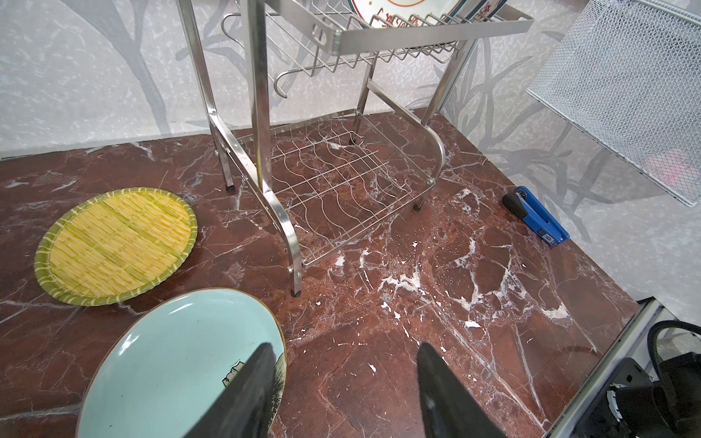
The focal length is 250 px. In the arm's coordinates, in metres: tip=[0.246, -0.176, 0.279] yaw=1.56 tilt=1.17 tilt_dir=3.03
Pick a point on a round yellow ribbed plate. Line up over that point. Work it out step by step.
Round yellow ribbed plate: at (118, 246)
Going straight down, the gripper lands at: (298, 412)
Gap right in the image ~ -0.278 m
Gap up in the image ~ 0.180 m
Image right, in the arm's axes = (cos(yaw), sin(yaw)) = (cos(1.56), sin(1.56)) = (0.011, 1.000)
Image up, in the arm's axes = (-sin(yaw), cos(yaw)) = (-1.000, 0.011)
Move = gap right * image right + gap up * image up = -0.278 * (0.011, 1.000) + 0.180 * (-1.000, 0.011) = (-0.183, -0.276) m
Target = tip + move = (0.246, -0.176) + (-0.183, -0.276) = (0.063, -0.452) m
Length of the move = sqrt((-0.183)**2 + (-0.276)**2) = 0.331 m
Lined up already (within 0.02 m)? 0.331 >= 0.02, so no
